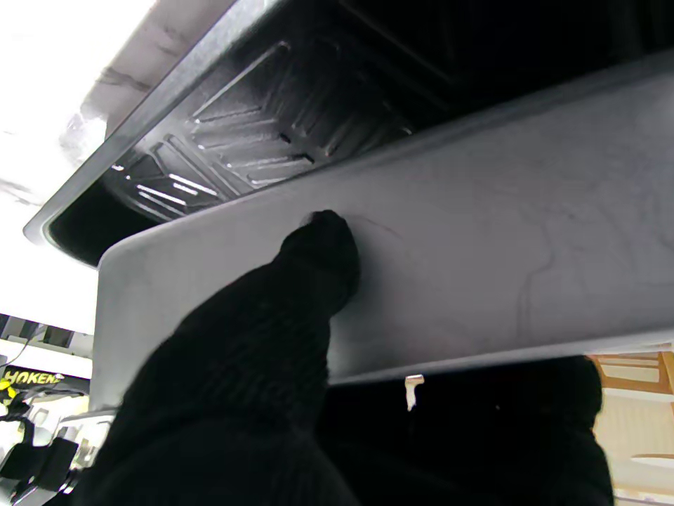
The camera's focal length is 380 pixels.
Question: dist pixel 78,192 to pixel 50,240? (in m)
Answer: approx. 0.08 m

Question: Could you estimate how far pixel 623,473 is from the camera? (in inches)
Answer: approx. 25 in

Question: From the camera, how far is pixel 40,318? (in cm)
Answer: approx. 78 cm

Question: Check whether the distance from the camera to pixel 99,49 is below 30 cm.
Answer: yes

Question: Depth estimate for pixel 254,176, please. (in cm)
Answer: approx. 25 cm

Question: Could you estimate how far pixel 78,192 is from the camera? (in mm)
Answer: approx. 192 mm

